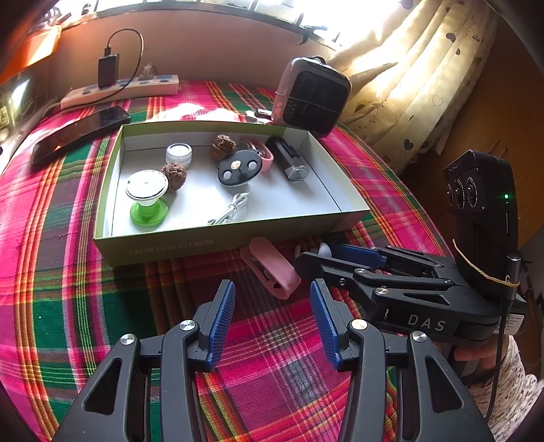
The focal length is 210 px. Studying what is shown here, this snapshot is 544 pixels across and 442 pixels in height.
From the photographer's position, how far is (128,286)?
0.117 meters

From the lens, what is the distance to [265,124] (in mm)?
237

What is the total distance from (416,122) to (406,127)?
60 millimetres

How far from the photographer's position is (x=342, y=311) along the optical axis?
0.087 m

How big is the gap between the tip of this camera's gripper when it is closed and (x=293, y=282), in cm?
2.2

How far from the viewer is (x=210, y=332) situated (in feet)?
0.244

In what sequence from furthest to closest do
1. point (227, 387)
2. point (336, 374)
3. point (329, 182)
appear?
point (329, 182) → point (336, 374) → point (227, 387)

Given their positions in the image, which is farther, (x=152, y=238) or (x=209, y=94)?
(x=209, y=94)

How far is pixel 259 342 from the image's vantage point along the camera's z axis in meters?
0.129

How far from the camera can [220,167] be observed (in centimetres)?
20.1

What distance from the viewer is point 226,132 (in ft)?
0.740

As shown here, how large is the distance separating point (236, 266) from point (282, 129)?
190mm

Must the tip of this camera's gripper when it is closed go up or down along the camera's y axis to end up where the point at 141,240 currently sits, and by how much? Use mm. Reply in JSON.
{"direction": "up", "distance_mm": 29}

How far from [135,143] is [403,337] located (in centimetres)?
27.6

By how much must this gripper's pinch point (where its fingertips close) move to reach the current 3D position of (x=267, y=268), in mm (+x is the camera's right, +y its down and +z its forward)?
(-3, -8, 16)

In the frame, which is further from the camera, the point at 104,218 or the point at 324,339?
the point at 104,218

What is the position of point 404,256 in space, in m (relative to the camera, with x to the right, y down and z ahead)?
(0.114, 0.022, 0.154)

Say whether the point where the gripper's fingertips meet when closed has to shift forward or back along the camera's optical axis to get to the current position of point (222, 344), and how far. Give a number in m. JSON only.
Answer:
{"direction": "back", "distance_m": 0.048}

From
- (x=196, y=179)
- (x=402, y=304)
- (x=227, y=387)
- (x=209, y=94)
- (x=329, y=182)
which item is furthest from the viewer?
(x=209, y=94)

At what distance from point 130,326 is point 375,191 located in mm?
362

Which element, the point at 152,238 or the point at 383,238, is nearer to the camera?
the point at 152,238

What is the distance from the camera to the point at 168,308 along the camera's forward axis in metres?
0.121

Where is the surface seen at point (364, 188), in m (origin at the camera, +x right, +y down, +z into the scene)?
(0.146, -0.068, 0.303)

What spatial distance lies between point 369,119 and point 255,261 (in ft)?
2.546

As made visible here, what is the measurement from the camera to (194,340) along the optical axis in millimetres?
72

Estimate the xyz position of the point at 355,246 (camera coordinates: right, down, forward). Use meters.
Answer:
(0.072, 0.013, 0.172)

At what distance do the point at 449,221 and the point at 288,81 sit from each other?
96.1cm
